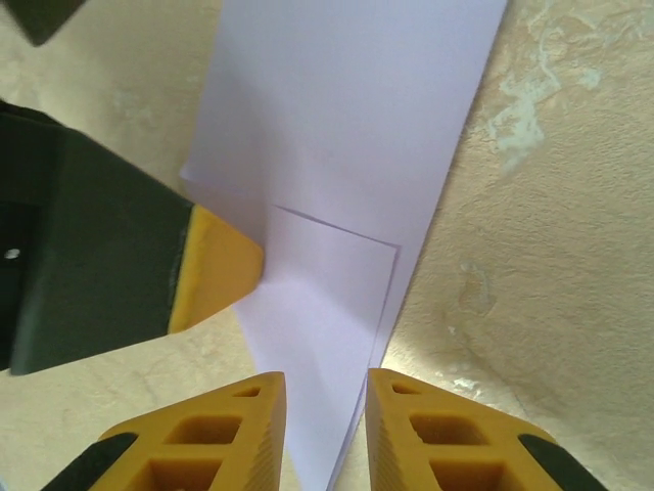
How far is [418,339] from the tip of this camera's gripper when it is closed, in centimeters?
3.6

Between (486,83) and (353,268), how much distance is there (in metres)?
0.064

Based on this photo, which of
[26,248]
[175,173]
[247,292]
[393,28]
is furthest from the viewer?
[175,173]

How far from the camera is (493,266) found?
0.107 meters

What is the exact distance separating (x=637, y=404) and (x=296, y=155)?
4.46 inches

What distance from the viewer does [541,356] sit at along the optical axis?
0.337 feet

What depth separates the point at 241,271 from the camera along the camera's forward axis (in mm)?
129

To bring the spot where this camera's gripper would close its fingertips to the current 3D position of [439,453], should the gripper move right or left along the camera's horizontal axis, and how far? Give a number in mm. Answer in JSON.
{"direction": "right", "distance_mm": 16}

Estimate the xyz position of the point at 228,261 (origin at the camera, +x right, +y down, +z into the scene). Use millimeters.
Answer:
(-29, 5, 120)

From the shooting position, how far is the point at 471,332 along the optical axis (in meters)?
0.110

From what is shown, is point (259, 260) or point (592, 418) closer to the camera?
point (592, 418)

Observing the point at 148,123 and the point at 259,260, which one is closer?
the point at 259,260

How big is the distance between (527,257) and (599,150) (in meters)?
0.030

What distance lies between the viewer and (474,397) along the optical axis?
0.365 feet

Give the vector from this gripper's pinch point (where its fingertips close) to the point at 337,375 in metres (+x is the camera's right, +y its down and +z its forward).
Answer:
(0.004, 0.010, 0.038)

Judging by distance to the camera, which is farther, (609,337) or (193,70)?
(193,70)

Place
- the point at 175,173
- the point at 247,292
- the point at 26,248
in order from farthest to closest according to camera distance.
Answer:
the point at 175,173
the point at 247,292
the point at 26,248

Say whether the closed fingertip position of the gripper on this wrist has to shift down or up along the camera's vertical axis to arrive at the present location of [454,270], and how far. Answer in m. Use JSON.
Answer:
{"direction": "up", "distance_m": 0.026}

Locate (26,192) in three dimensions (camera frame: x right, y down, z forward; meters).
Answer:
(-0.066, -0.011, 0.088)

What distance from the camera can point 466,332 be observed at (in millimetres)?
111

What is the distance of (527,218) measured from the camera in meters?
0.102

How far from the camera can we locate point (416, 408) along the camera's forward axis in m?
0.072

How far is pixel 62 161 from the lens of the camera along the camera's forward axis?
0.292 feet

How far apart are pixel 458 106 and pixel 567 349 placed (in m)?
0.068

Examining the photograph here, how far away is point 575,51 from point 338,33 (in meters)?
0.065

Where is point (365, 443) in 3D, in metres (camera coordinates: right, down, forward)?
(0.013, 0.064, 0.128)

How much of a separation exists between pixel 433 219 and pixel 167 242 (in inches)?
2.84
